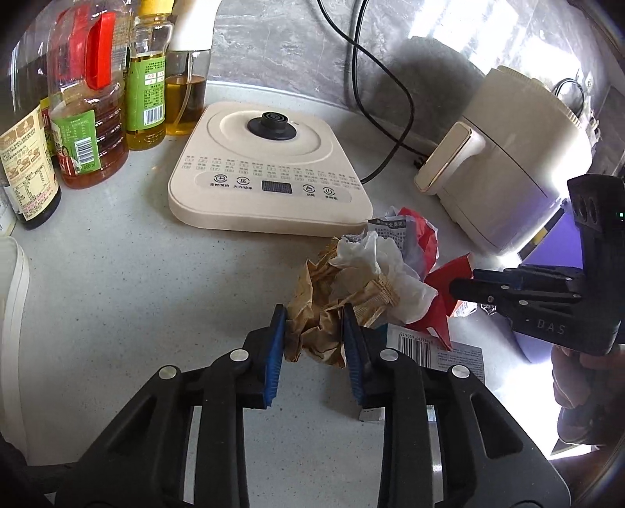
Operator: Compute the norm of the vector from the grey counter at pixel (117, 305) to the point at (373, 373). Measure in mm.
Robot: 148 millimetres
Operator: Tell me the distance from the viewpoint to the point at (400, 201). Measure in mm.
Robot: 291 millimetres
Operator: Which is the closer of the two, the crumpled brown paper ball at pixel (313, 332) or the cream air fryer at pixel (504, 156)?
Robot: the crumpled brown paper ball
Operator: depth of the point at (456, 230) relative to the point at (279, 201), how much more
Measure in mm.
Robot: 130 millimetres
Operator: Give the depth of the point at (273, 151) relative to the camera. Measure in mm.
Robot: 217 millimetres
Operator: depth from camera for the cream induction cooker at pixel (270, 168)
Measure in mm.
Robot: 198 millimetres
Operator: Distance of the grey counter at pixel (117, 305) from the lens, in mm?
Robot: 112 millimetres
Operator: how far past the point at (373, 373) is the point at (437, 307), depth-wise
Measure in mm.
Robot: 79 millimetres
